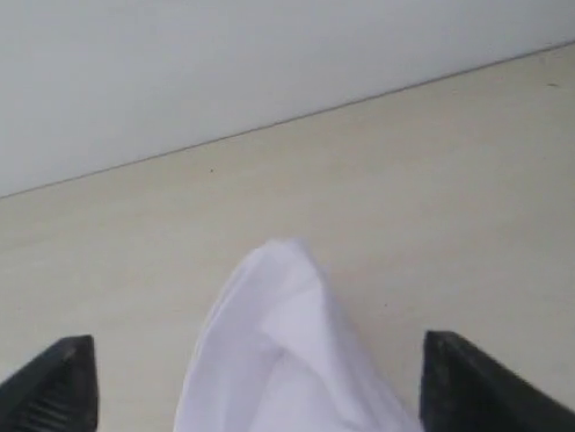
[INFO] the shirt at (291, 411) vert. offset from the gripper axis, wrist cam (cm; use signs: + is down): 8.4
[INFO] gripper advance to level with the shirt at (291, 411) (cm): 9.3
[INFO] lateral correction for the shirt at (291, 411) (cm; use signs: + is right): 1.4
